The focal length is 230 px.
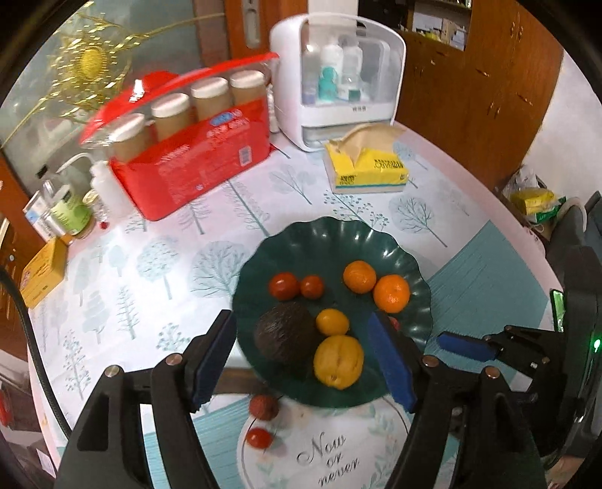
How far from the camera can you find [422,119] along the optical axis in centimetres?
152.0

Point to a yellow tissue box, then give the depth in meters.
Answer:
(367, 169), 0.345 meters

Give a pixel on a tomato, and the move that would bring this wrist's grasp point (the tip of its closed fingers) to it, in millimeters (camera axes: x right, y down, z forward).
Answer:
[259, 437], offset (-41, 152, 49)

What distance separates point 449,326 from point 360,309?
0.445 feet

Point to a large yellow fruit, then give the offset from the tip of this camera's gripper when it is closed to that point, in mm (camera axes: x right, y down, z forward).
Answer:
(339, 361), offset (36, 63, 63)

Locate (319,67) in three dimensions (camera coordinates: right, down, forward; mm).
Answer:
(42, -404, 378)

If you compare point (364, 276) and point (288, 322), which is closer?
point (288, 322)

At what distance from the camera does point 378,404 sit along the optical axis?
0.213 m

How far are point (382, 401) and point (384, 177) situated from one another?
33.5 centimetres

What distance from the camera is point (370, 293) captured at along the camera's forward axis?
27.9 cm

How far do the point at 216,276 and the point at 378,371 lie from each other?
9.42 inches

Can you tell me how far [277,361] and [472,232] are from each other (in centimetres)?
39.7

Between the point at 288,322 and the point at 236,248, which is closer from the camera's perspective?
the point at 288,322

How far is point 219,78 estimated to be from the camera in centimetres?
25.9

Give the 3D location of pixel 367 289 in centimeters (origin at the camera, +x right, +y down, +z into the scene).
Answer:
(7.9, 4.0, 26.1)

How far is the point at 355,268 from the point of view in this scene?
26.4 cm

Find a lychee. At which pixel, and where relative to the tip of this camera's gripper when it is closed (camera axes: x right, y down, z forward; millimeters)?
(264, 406), offset (-35, 117, 63)

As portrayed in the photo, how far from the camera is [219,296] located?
0.288m

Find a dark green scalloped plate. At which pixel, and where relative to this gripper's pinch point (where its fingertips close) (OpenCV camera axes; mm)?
(410, 260), offset (148, -28, 152)

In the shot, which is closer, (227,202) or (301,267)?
(301,267)

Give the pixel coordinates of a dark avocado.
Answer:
(284, 335)

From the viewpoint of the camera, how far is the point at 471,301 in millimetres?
273

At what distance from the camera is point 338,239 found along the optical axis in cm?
31.6
